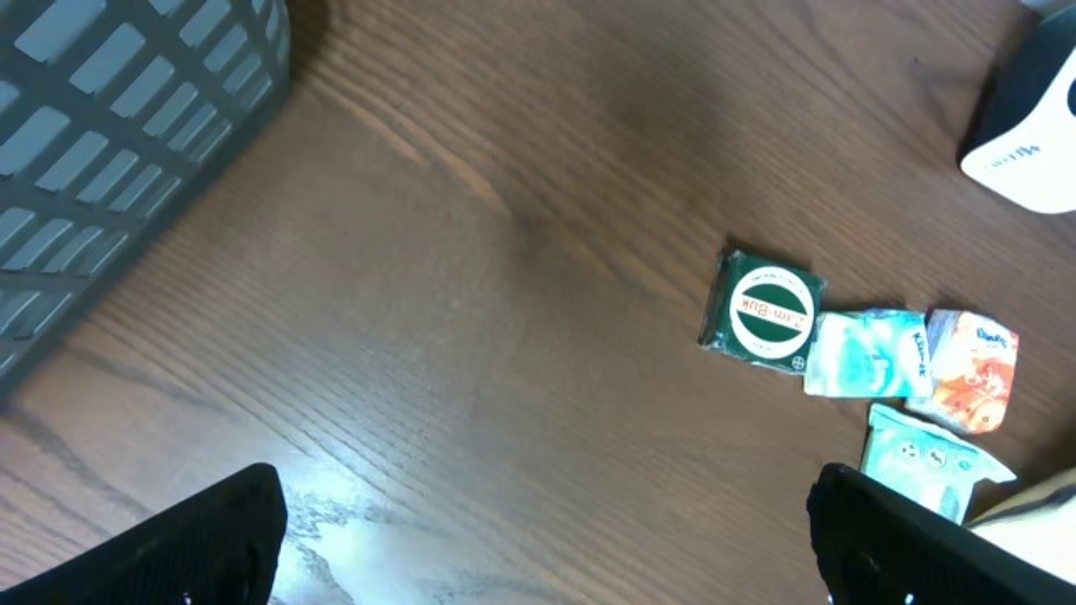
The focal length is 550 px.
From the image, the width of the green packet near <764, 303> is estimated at 6.4 centimetres.
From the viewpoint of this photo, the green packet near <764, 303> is 33.0 centimetres away.
